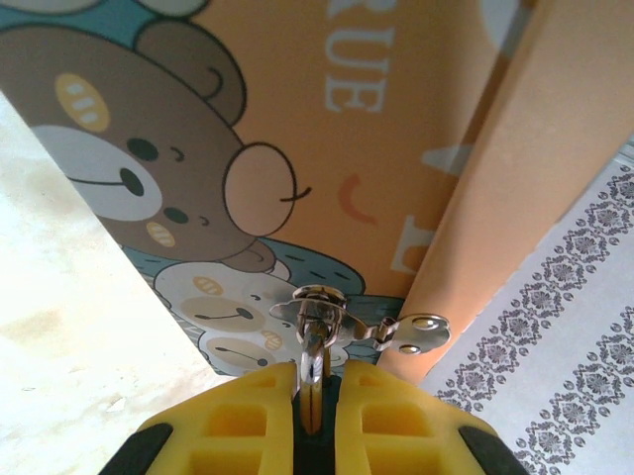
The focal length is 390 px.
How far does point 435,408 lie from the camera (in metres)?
0.07

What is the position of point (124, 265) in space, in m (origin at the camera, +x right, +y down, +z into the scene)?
(-0.089, 0.012, 0.185)

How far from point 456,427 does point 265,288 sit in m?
0.04

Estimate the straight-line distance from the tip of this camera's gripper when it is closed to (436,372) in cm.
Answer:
65.9

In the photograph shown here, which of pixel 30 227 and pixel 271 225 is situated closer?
pixel 271 225

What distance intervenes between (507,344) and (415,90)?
0.72 m

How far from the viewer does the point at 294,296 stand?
0.273 ft

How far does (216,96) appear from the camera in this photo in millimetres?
48

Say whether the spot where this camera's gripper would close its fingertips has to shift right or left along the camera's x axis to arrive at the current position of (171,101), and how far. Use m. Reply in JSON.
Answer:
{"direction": "left", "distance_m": 0.019}

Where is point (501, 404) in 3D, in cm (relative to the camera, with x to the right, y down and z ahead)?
(31.7, 27.2, 64.1)

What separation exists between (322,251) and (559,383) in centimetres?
72.1

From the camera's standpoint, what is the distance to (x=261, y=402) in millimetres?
71

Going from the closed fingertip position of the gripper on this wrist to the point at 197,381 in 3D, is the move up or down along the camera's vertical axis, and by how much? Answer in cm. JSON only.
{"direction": "down", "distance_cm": 8.4}

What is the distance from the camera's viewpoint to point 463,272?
63 millimetres

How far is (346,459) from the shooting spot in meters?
0.06

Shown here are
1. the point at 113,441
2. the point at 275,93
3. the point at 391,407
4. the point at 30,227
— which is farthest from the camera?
the point at 113,441

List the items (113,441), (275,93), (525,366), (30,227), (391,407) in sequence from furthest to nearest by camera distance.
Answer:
(525,366), (113,441), (30,227), (391,407), (275,93)

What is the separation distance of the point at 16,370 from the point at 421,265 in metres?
0.20

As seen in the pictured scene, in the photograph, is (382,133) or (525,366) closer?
(382,133)

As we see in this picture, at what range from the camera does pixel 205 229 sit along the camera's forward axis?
72 millimetres

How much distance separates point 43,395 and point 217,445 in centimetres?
19.2

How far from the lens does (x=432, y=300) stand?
0.07 metres

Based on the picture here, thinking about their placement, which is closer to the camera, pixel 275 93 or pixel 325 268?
pixel 275 93

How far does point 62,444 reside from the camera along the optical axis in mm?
237

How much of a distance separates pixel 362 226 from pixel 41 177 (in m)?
0.12

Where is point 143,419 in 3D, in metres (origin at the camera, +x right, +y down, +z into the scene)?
(-0.128, 0.136, 0.295)

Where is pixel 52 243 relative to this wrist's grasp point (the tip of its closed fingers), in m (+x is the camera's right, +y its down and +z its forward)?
(-0.101, -0.033, 0.056)
